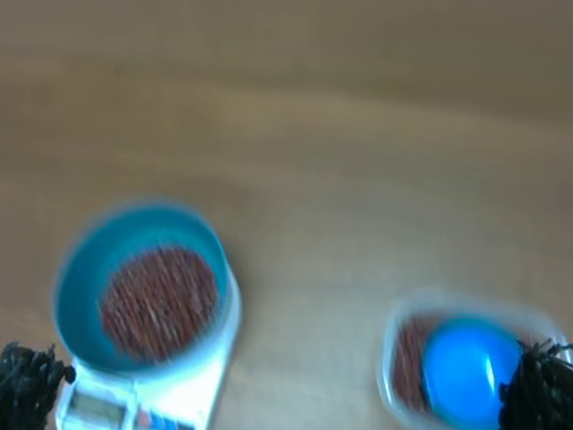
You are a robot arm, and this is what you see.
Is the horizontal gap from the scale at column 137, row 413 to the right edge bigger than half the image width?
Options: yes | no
yes
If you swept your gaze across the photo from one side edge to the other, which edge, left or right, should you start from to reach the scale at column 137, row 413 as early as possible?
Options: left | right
left
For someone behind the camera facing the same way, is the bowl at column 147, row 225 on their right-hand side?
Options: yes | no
no
